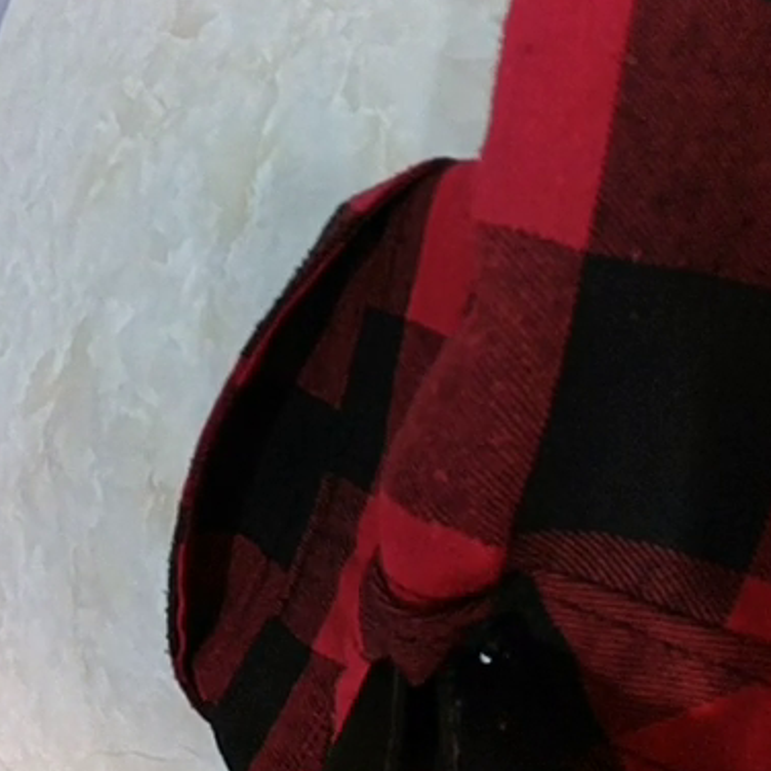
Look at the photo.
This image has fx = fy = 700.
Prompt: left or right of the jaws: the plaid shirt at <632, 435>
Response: Right!

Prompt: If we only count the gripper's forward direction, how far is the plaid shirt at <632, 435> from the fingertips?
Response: 0.5 in in the pointing direction.

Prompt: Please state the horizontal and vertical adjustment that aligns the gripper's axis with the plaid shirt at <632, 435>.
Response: The gripper should go 1.1 in right and 1.5 in up.

